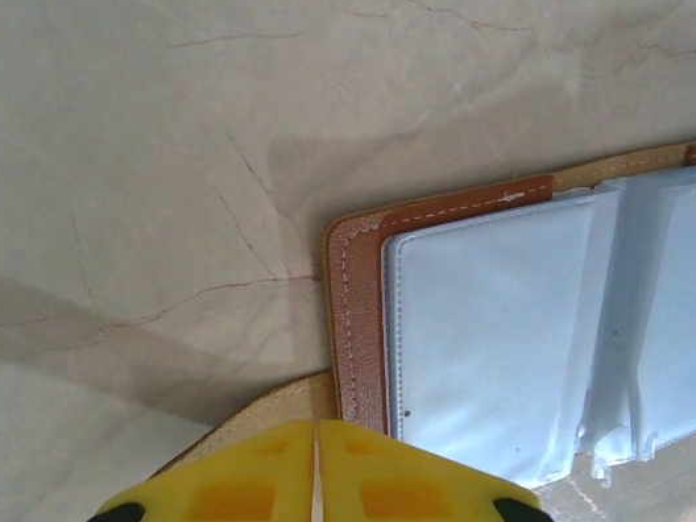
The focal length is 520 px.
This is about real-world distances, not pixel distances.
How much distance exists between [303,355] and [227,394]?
0.020 meters

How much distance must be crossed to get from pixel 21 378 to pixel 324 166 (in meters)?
0.076

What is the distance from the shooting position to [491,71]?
113mm

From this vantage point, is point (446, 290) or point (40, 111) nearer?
point (40, 111)

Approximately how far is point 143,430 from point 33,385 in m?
0.026

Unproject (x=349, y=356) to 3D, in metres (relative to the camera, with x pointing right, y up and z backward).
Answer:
(0.000, -0.023, -0.124)

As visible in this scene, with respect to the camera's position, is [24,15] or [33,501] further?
[33,501]

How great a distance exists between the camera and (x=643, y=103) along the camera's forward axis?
133mm

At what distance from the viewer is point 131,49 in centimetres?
8.6

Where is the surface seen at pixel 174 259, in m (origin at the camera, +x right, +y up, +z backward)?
(-0.035, 0.000, -0.104)

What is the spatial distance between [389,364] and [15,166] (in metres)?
0.091

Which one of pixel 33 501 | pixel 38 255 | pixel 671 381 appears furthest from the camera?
pixel 671 381

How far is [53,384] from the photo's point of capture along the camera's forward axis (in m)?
0.104

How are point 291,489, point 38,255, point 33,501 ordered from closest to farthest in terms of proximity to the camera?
point 291,489
point 38,255
point 33,501

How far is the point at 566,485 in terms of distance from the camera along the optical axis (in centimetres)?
19.1

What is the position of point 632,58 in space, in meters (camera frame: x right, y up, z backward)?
(0.068, 0.048, -0.126)

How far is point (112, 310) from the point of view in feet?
0.338

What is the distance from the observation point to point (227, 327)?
4.50 inches

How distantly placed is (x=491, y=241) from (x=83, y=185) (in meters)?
0.087

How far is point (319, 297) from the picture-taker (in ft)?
0.396

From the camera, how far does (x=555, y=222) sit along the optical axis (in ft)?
0.411

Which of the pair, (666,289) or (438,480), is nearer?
(438,480)

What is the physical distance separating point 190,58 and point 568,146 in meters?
0.092
